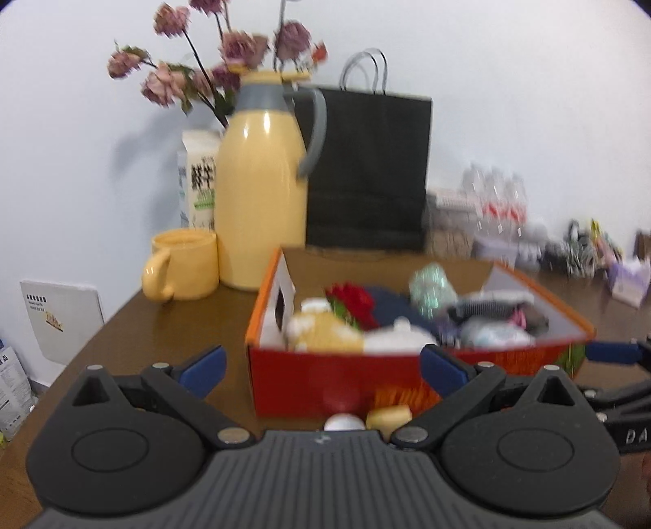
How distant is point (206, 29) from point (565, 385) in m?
0.792

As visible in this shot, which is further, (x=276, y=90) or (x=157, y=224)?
(x=157, y=224)

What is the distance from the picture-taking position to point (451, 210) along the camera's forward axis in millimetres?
513

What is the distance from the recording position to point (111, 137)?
556 mm

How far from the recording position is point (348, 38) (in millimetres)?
514

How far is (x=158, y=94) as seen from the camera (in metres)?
0.341

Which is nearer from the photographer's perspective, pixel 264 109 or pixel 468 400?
pixel 468 400

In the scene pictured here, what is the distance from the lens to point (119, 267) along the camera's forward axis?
0.674 meters

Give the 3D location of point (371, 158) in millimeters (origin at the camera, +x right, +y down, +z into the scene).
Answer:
(86, -203, 515)

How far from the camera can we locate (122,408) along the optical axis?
0.059 meters

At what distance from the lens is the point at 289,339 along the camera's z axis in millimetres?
255

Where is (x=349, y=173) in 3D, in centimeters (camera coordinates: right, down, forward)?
(4.6, -17.7, 52.5)

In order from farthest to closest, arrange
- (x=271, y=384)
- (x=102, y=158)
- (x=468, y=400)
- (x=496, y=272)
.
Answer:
(x=102, y=158), (x=496, y=272), (x=271, y=384), (x=468, y=400)

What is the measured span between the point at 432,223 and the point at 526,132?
0.415 meters

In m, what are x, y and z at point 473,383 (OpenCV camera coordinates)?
(0.046, 0.034, 0.080)

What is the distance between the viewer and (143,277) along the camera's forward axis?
31.6 cm

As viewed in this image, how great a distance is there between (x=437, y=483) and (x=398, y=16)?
2.550ft

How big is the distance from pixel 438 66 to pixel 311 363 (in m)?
0.688

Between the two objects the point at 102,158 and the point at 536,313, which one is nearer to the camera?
the point at 536,313

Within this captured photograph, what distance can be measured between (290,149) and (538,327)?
0.381 metres

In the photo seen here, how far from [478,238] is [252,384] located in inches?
22.31

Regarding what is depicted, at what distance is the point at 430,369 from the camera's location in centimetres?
12.3

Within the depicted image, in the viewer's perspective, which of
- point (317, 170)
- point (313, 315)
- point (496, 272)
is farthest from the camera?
point (317, 170)
